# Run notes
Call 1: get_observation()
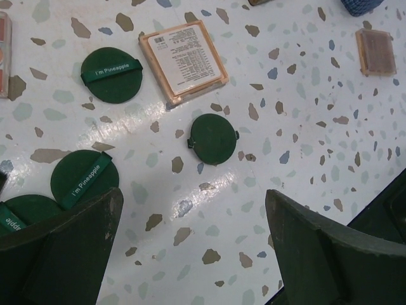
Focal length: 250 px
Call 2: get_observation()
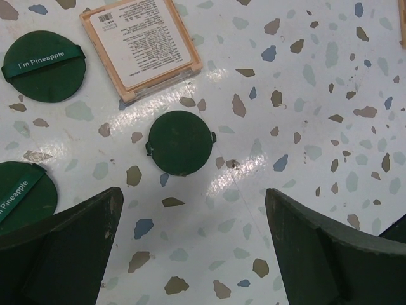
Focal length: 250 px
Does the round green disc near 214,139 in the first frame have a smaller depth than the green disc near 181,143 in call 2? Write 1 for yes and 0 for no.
0

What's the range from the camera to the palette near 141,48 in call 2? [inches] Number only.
7.4

